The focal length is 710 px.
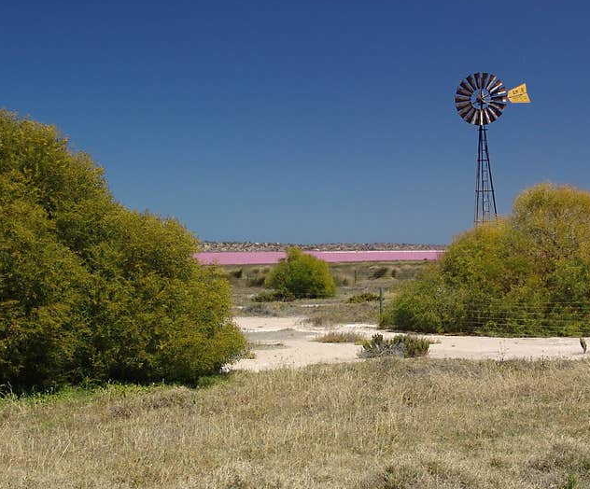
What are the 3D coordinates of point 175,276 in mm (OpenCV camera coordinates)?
(-1978, 539, 11888)

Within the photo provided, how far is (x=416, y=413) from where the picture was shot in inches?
334

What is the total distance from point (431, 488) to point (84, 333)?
22.3 ft

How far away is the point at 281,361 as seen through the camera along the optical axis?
15.2 metres

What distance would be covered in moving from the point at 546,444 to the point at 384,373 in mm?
5089

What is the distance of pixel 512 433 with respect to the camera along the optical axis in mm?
7505

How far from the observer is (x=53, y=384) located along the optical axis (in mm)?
10437

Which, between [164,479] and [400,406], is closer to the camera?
[164,479]

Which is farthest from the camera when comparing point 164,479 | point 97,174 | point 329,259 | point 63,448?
point 329,259

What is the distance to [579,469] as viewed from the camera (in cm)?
608

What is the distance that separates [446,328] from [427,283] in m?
1.80

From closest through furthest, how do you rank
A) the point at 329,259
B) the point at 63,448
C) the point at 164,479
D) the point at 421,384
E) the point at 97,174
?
the point at 164,479 → the point at 63,448 → the point at 421,384 → the point at 97,174 → the point at 329,259

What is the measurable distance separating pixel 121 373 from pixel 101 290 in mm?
1371

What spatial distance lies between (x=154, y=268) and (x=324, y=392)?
11.8 feet

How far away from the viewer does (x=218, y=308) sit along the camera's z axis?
1225 cm

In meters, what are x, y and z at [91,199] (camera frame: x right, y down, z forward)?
(-3.48, -0.77, 12.30)

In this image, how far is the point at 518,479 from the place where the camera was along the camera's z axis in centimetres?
584

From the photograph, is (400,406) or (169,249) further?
(169,249)

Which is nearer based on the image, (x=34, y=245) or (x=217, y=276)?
(x=34, y=245)

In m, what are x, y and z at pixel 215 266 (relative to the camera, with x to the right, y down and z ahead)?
(-1.44, 0.40, 12.88)

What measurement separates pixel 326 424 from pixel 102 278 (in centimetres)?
489

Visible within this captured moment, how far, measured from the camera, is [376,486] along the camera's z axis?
5625mm

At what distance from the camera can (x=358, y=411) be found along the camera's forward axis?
345 inches
